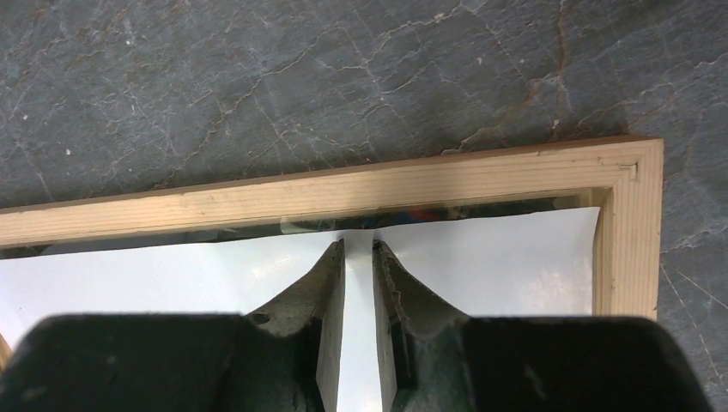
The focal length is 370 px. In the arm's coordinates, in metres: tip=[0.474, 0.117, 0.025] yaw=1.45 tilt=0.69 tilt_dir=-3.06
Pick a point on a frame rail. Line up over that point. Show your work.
Frame rail: at (343, 193)
Going straight down, the gripper lands at: (361, 243)
Offset right in the image ≈ -0.005 m
Offset up in the image ≈ 0.024 m
Image right, in the arm's axes = (cos(yaw), sin(yaw)) = (cos(1.45), sin(1.45)) = (0.121, 0.993)
Image up, in the arm's axes = (-sin(yaw), cos(yaw)) = (-0.993, 0.121)
Move = offset right * image right + offset up * image up = -0.005 * (0.121, 0.993) + 0.024 * (-0.993, 0.121) = (-0.024, -0.002) m
Goal = tip + move = (0.474, 0.117) + (-0.024, -0.002) = (0.450, 0.115) m
Distance to move = sqrt((-0.024)^2 + (-0.002)^2) = 0.024 m
Already lined up (within 0.02 m)? 0.024 >= 0.02, so no
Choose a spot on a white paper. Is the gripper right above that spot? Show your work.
White paper: at (498, 258)
Going straight down, the gripper lands at: (361, 243)
Offset right in the image ≈ 0.056 m
Offset up in the image ≈ -0.004 m
Image right, in the arm's axes = (cos(yaw), sin(yaw)) = (cos(1.45), sin(1.45)) = (0.121, 0.993)
Image up, in the arm's axes = (-sin(yaw), cos(yaw)) = (-0.993, 0.121)
Move = offset right * image right + offset up * image up = 0.056 * (0.121, 0.993) + (-0.004) * (-0.993, 0.121) = (0.011, 0.055) m
Goal = tip + move = (0.474, 0.117) + (0.011, 0.055) = (0.485, 0.172) m
Distance to move = sqrt(0.011^2 + 0.055^2) = 0.056 m
Lined up (within 0.02 m)? 0.056 >= 0.02, so no
